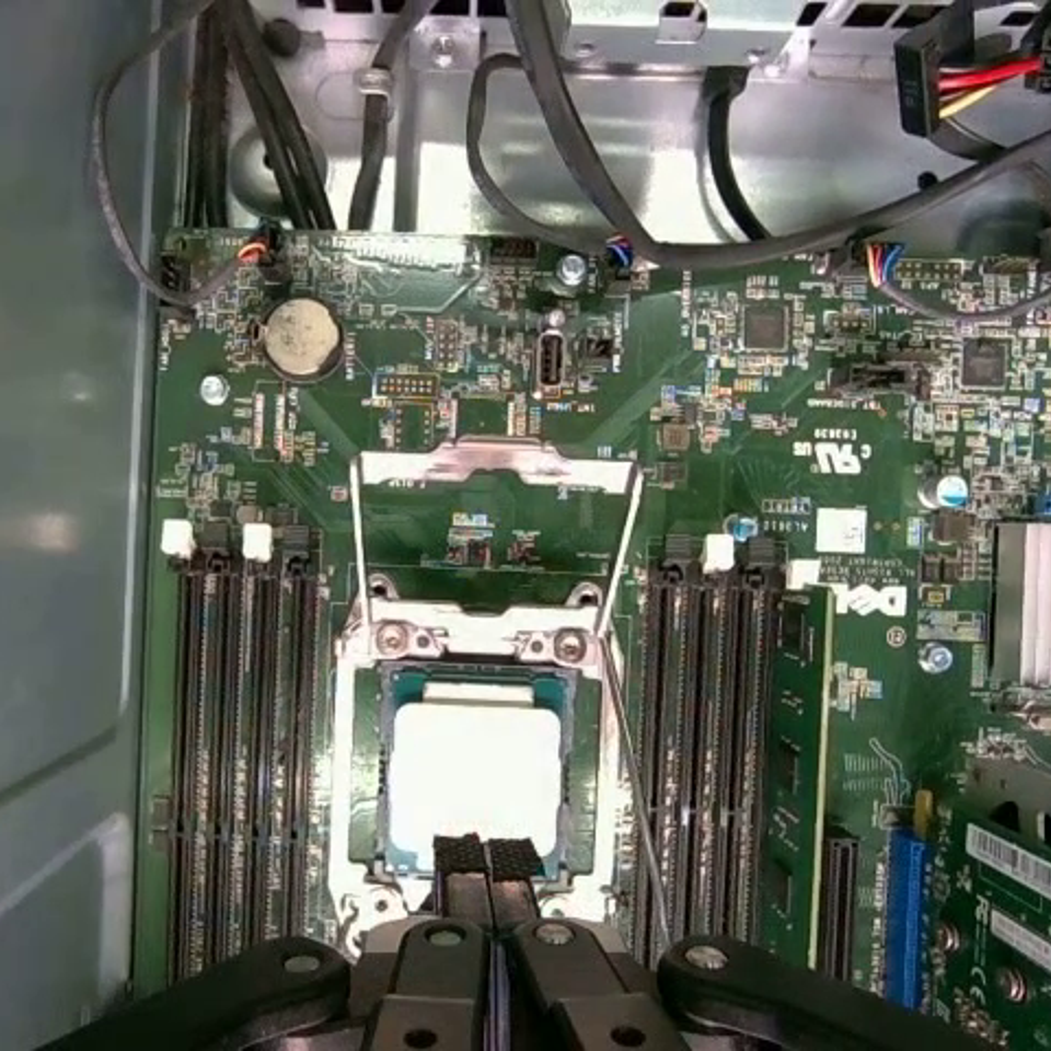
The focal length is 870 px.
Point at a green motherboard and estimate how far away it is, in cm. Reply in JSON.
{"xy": [491, 498], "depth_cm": 23.2}
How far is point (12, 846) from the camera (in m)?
0.172
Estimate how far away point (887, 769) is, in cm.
22.9
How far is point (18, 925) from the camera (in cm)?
18.4
